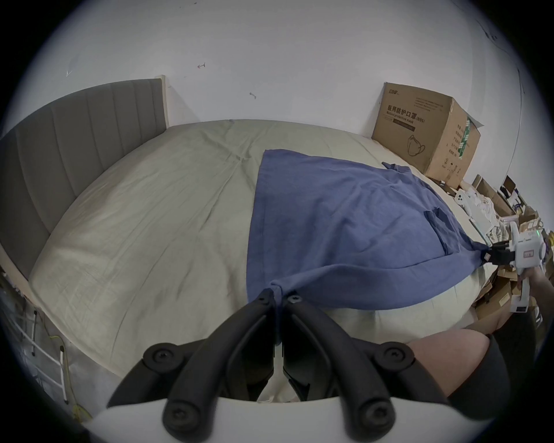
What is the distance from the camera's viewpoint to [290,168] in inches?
14.81

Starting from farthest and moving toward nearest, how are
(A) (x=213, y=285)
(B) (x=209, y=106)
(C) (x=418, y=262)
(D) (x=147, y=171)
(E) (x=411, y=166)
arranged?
1. (B) (x=209, y=106)
2. (E) (x=411, y=166)
3. (D) (x=147, y=171)
4. (C) (x=418, y=262)
5. (A) (x=213, y=285)

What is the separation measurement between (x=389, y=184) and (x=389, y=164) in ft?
0.757

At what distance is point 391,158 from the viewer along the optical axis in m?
0.692

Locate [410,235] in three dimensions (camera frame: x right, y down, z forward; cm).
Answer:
(24.7, 2.5, 24.0)

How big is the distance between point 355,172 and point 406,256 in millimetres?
267

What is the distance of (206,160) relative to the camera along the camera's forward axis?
395mm

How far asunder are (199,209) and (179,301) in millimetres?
155

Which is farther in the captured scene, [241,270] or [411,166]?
[411,166]

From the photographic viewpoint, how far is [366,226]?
0.246 m

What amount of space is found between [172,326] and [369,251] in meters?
0.259

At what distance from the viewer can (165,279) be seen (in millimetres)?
160

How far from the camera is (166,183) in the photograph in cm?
30.7

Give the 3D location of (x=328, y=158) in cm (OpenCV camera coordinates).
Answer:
(15.0, -18.7, 44.5)

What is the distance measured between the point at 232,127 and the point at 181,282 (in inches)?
30.56

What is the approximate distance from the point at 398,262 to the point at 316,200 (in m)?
0.171

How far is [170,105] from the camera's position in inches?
29.89

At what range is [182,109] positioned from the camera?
80.3 centimetres

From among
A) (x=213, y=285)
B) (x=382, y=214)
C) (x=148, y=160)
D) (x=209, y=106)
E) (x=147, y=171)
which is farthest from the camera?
(x=209, y=106)

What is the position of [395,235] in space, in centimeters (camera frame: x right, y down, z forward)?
(20.4, 2.3, 23.6)

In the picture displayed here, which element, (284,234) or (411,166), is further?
(411,166)

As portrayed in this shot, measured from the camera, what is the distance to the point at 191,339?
0.388 feet

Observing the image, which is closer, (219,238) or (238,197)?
(219,238)
